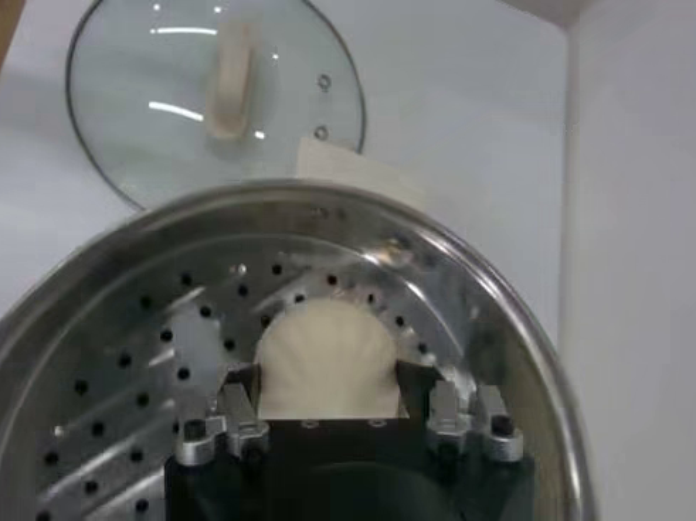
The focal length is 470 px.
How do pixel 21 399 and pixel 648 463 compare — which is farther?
pixel 648 463

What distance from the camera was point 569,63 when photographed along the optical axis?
63.3 centimetres

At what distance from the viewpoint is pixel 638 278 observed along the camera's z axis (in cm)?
47.7

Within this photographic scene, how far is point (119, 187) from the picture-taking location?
0.40 metres

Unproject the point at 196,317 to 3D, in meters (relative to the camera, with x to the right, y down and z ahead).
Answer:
(-0.086, 0.032, 0.257)

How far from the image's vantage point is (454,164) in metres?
0.53

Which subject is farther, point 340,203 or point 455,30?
point 455,30

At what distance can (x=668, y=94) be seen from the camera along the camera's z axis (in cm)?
49.9

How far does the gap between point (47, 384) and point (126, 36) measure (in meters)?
0.36

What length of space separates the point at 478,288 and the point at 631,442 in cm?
30.3

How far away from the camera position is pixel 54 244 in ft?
1.22

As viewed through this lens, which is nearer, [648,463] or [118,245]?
[118,245]

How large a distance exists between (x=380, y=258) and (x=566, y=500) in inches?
6.38

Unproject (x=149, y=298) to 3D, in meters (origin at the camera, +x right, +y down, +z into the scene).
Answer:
(-0.109, 0.021, 0.248)

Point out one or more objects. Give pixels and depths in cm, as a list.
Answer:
- steamer tray (111,382): 23.4 cm

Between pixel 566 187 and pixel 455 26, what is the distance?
234 mm

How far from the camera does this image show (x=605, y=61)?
22.98 inches

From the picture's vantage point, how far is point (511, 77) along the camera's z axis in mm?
585
